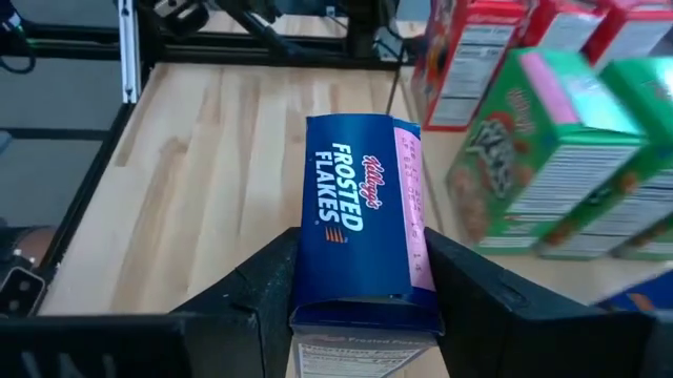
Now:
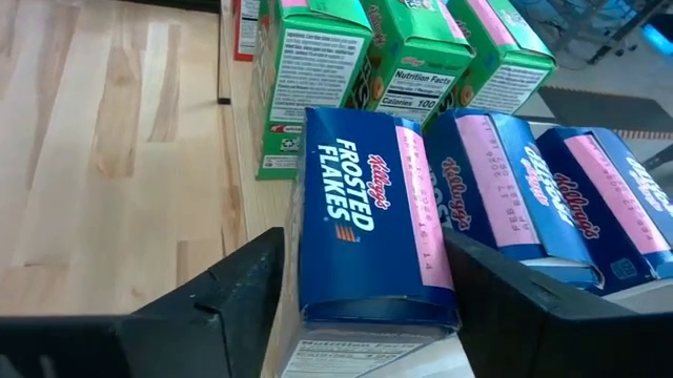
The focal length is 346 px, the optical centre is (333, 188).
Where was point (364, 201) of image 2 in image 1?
moved
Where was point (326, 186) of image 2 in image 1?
moved
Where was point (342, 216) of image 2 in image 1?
moved
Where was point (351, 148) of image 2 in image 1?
moved
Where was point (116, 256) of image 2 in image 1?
hidden
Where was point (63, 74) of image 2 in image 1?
[254, 135]
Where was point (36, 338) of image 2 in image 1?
on the gripper
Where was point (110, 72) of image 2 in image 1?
[288, 131]
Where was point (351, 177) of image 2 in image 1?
moved
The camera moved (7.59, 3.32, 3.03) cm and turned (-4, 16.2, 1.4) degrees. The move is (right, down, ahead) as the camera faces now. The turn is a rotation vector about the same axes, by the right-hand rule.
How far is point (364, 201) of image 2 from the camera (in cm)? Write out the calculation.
Same point in image 1: it moved, so can't triangulate
Depth ≈ 9.4 cm
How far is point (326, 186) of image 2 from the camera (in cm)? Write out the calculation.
Same point in image 1: it moved, so can't triangulate
Depth ≈ 9.5 cm
